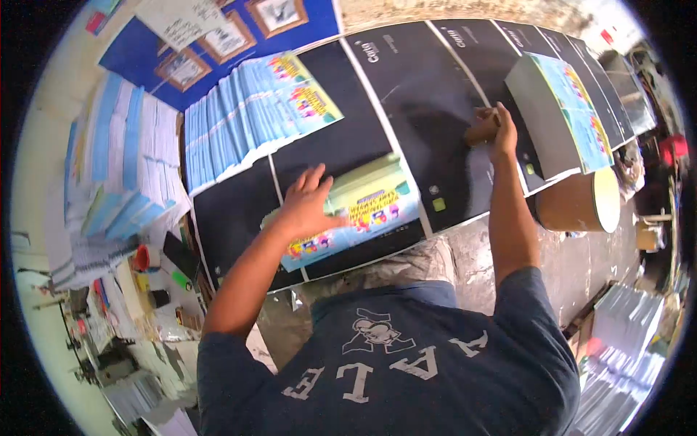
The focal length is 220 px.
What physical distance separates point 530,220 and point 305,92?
55.5 centimetres

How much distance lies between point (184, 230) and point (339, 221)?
441 millimetres

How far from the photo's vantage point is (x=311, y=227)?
0.359 metres

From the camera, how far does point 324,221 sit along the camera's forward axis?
379 millimetres

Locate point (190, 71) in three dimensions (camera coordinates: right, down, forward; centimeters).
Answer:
(-45.2, -41.1, 38.9)

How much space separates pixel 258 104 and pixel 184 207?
34.0 centimetres

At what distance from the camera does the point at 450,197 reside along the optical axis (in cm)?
45.1

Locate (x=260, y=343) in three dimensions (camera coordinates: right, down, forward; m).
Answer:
(-0.643, 0.849, 1.268)

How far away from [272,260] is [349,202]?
7.08 inches

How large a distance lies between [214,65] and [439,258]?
2.574 ft

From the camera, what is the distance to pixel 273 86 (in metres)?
0.460

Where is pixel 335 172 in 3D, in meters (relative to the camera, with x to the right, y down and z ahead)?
(-0.040, -0.099, 0.456)

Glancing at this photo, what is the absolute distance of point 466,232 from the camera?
117.2 cm

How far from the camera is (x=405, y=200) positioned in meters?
0.432

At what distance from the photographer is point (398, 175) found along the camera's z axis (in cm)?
41.4

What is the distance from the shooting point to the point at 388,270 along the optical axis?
496 mm

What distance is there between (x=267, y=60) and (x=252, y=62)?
4.4 centimetres

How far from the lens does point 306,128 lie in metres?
0.460
